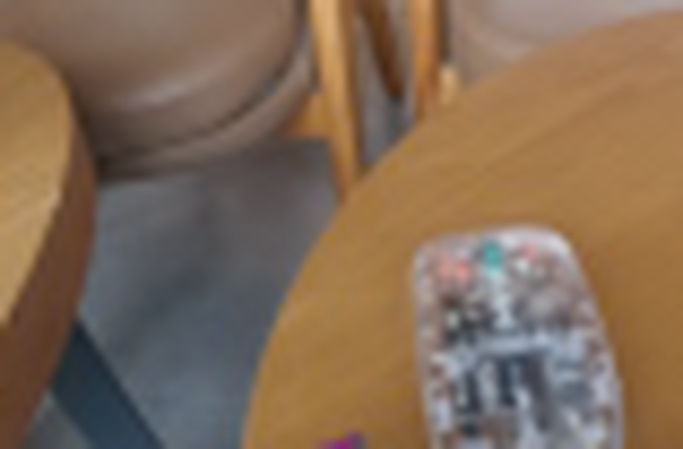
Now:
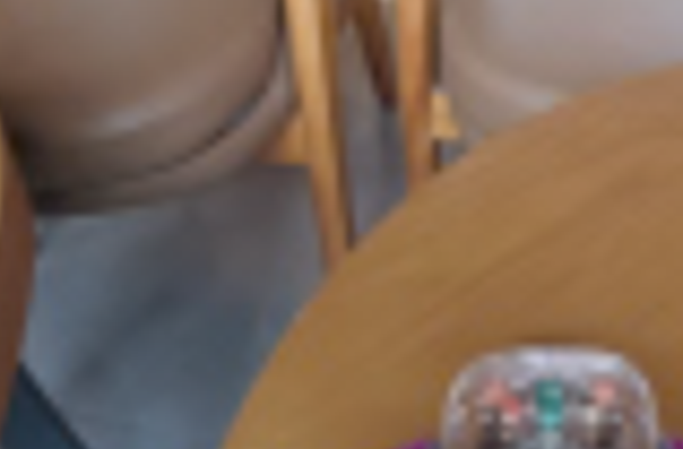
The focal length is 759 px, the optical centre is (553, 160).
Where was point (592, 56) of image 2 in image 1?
[586, 23]
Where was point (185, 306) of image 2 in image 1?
[208, 287]
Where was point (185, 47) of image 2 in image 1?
[216, 28]
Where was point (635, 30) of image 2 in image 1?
[625, 1]
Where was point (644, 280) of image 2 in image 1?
[632, 164]
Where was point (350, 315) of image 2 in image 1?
[391, 196]
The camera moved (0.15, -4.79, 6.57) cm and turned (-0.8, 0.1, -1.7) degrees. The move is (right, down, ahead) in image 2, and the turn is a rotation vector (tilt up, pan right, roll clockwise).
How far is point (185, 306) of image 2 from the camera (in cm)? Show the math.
Same point in image 1: (208, 287)
Lens distortion: too large to triangulate
Depth ≈ 98.3 cm
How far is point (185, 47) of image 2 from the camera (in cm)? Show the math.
Same point in image 1: (216, 28)
Lens distortion: too large to triangulate
Depth ≈ 63.0 cm
